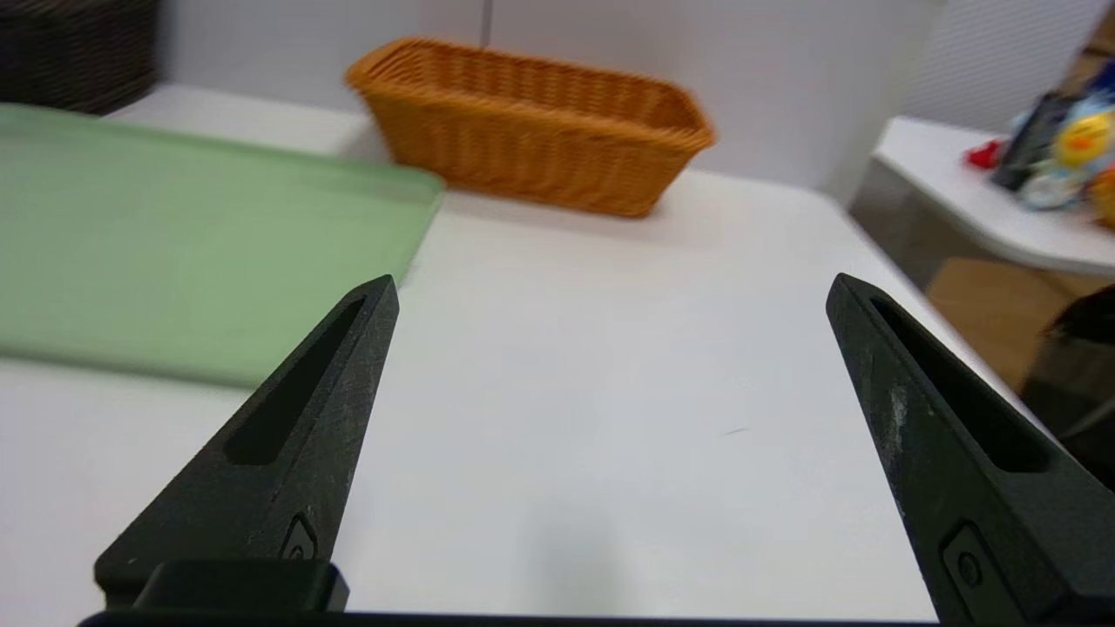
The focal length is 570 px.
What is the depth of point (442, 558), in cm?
21.7
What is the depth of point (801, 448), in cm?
29.8
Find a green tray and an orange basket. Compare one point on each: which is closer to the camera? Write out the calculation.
Green tray: at (187, 242), depth ≈ 35.5 cm
Orange basket: at (536, 129), depth ≈ 42.7 cm
Depths: 35.5 < 42.7
Answer: green tray
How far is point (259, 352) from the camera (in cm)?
28.7
